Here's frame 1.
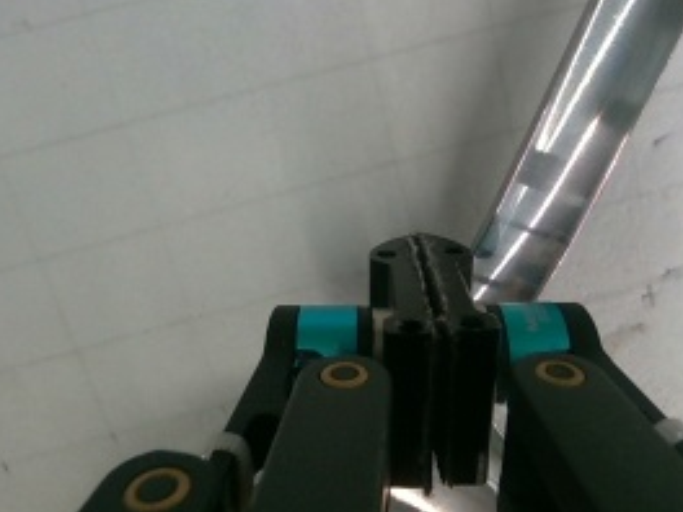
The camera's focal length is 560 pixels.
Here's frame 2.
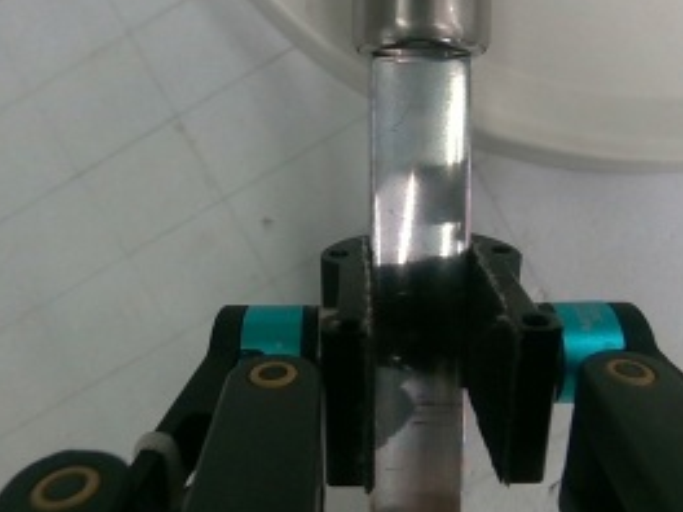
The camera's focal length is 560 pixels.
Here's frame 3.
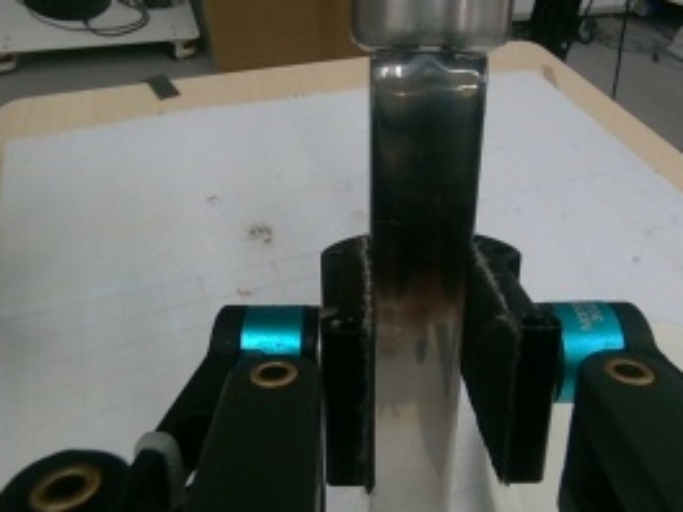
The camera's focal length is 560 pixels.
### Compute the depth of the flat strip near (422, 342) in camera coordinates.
roughly 8.3 cm

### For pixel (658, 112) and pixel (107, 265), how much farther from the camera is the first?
roughly 156.7 cm

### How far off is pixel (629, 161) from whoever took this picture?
roughly 47.6 cm

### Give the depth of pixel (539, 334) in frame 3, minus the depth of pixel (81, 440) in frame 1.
-4.9 cm

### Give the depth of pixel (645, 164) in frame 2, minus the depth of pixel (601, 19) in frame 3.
-233.8 cm

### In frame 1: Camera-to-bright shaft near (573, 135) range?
roughly 9.0 cm

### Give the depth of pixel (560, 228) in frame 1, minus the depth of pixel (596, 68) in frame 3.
-205.5 cm

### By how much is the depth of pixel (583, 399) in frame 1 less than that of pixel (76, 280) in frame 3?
29.3 cm

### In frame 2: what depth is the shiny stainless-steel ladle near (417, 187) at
roughly 8.5 cm

